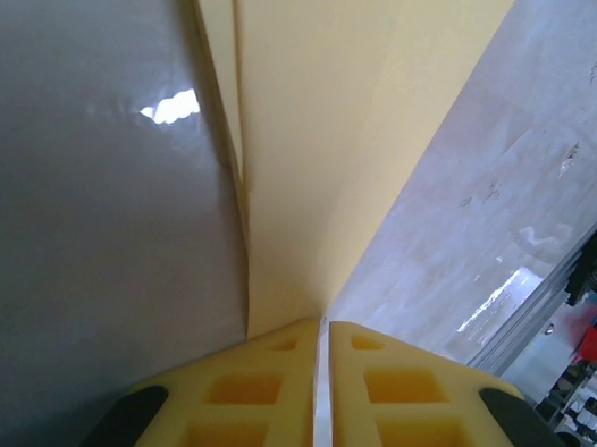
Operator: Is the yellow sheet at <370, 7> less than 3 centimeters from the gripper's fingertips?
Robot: no
